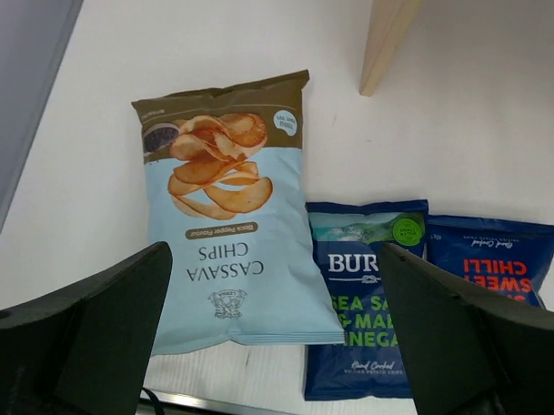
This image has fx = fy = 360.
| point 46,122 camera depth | 16 in |
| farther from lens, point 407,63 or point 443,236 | point 407,63 |
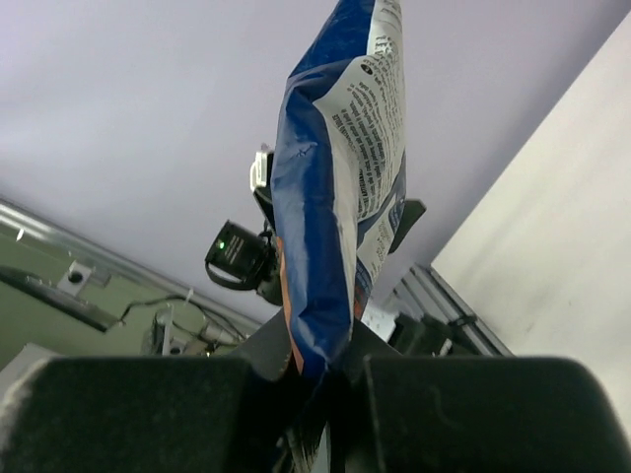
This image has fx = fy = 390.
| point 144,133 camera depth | 27 in |
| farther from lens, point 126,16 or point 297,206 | point 126,16 |
